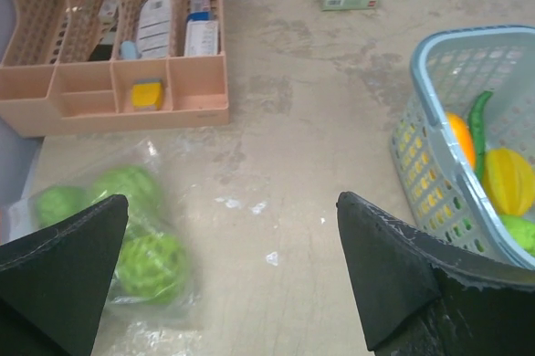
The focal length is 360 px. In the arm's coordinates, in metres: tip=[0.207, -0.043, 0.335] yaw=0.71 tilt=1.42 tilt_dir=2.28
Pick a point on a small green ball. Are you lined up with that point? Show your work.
Small green ball: pixel (152, 265)
Where the gripper would land if lowered vertically: (245, 312)
Gap right in the image ≈ -0.095 m
Gap up in the image ≈ 0.034 m
Image right, in the arm's axes = (cos(yaw), sin(yaw)) = (cos(0.71), sin(0.71)) = (0.758, 0.652)
Image up, in the arm's axes = (-sin(yaw), cos(yaw)) = (-0.652, 0.758)
Move = gap right · image right + gap up · image up = -0.095 · (0.758, 0.652) + 0.034 · (-0.652, 0.758) = (-0.094, -0.036) m
New position = tip + move = (0.207, -0.043) + (-0.094, -0.036) = (0.113, -0.079) m
Distance to move = √((-0.094)² + (-0.036)²) = 0.101 m
Lined up (within 0.02 m)? 0.101 ≥ 0.02, so no
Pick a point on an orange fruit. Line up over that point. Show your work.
Orange fruit: pixel (460, 128)
Where the gripper would land if lowered vertically: (245, 312)
Gap right in the image ≈ 0.290 m
Gap up in the image ≈ 0.211 m
Image right, in the arm's axes = (cos(yaw), sin(yaw)) = (cos(0.71), sin(0.71)) = (0.758, 0.652)
Image up, in the arm's axes = (-sin(yaw), cos(yaw)) = (-0.652, 0.758)
Move = gap right · image right + gap up · image up = 0.290 · (0.758, 0.652) + 0.211 · (-0.652, 0.758) = (0.082, 0.349) m
New position = tip + move = (0.207, -0.043) + (0.082, 0.349) = (0.289, 0.306) m
Distance to move = √(0.082² + 0.349²) = 0.359 m
Lined up before the move (within 0.02 m)? 0.359 ≥ 0.02, so no
